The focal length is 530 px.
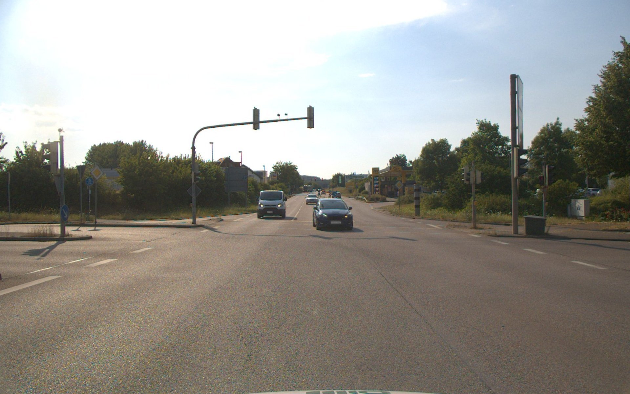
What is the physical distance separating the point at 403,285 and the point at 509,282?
2104 millimetres

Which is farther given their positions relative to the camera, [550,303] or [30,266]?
[30,266]

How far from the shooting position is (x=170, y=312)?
7.26 meters

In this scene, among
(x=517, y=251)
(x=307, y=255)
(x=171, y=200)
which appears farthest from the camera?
(x=171, y=200)

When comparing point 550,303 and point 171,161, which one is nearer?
point 550,303

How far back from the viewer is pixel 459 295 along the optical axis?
8.62m

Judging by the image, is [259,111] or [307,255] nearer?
[307,255]

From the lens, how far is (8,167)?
41696 mm

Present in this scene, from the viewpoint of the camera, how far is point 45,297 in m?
8.17

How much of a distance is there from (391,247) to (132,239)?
9.68 m

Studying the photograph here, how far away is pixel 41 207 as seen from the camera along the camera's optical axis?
1676 inches

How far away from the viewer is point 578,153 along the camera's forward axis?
2931cm

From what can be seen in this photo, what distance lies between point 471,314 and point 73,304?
18.5ft

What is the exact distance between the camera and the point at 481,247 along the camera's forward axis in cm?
1695

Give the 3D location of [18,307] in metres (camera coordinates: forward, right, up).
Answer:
(7.53, -4.29, -1.54)

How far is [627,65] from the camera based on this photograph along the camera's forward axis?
26.5m

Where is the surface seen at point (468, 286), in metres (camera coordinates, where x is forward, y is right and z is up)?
(9.43, 2.64, -1.57)

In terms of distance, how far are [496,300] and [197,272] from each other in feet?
19.8

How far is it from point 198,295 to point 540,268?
7723mm

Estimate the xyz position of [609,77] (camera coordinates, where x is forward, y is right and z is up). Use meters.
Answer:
(27.94, 15.26, 5.82)

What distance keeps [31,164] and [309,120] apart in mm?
26748

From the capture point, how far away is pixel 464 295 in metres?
8.53

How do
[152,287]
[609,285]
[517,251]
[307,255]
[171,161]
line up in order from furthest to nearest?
[171,161]
[517,251]
[307,255]
[609,285]
[152,287]
